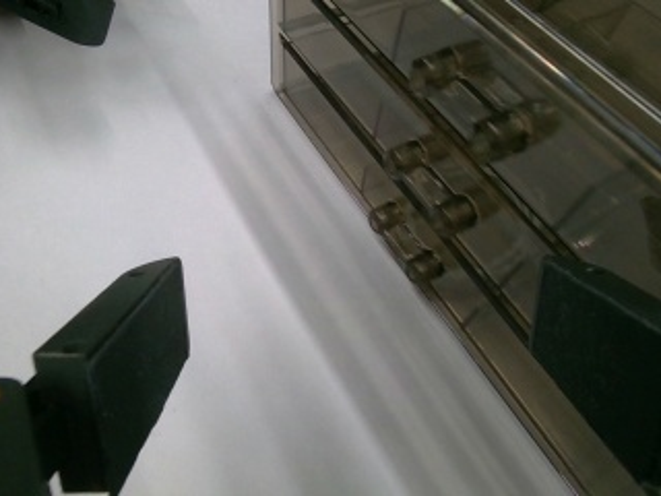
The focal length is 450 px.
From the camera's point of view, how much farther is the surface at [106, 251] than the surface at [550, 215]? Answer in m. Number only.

0.068

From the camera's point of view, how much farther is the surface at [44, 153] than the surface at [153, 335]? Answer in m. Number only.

0.123

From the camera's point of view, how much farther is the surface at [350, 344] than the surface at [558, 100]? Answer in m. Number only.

0.072

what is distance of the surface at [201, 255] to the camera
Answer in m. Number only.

0.184

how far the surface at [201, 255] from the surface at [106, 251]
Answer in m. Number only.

0.039

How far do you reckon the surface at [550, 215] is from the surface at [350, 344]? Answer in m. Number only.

0.086

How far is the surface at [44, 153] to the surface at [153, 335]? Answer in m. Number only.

0.169

